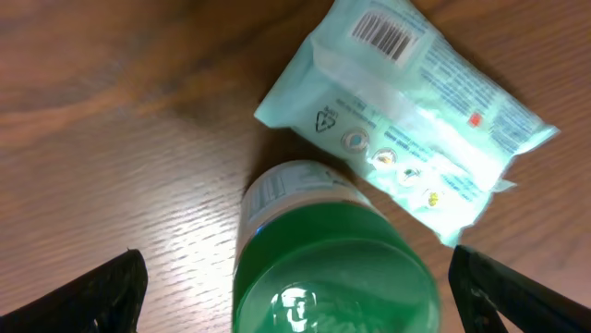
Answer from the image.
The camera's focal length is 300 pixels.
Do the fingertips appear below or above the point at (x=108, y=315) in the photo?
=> The fingertips appear above the point at (x=108, y=315) in the photo.
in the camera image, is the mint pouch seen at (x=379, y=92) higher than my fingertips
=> Yes.
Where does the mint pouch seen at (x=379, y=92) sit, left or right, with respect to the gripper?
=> I'd say right.
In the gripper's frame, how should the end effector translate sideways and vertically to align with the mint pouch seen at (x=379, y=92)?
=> It's 3.8 cm right and 4.5 cm up.
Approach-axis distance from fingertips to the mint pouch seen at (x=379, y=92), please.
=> Around 6.3 cm to go.
